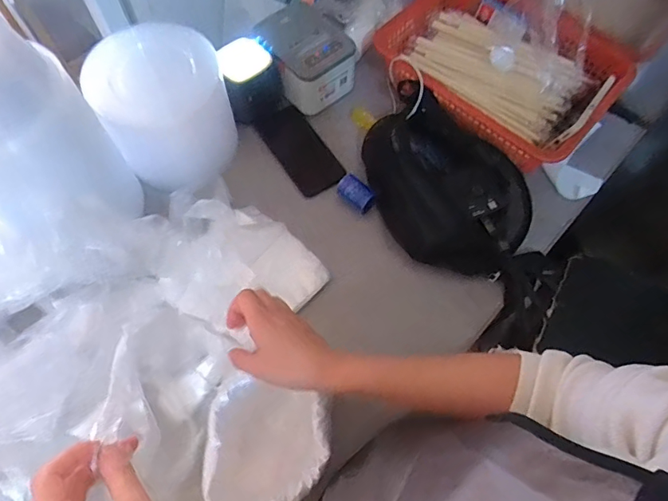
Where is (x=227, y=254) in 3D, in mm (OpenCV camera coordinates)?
(-124, 5, 564)

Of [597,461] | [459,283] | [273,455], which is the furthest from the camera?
[459,283]

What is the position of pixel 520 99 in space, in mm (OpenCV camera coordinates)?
(288, -233, 734)

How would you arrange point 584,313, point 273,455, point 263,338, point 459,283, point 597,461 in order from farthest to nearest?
1. point 584,313
2. point 459,283
3. point 273,455
4. point 263,338
5. point 597,461

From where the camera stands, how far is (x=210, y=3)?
789mm

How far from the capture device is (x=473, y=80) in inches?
29.52

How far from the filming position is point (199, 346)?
0.51 m

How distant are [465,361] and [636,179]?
0.74 metres

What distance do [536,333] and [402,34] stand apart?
538mm

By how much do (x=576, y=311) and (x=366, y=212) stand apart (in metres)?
0.63

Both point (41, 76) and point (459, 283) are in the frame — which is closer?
point (41, 76)

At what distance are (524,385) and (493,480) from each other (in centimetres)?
17.4

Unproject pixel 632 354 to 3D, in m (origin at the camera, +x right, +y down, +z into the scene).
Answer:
(0.638, 0.222, 1.000)

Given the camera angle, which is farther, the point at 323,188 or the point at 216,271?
the point at 323,188

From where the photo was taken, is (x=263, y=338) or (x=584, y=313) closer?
(x=263, y=338)

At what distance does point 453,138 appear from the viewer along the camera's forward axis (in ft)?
2.25

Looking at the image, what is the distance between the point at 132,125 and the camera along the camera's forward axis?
0.62m

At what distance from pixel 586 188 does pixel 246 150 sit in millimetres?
518

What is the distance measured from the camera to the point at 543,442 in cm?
27.7

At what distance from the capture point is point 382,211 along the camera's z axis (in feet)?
2.27

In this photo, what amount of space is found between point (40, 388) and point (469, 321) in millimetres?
499

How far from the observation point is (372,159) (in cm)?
71.3

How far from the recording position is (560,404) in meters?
0.40
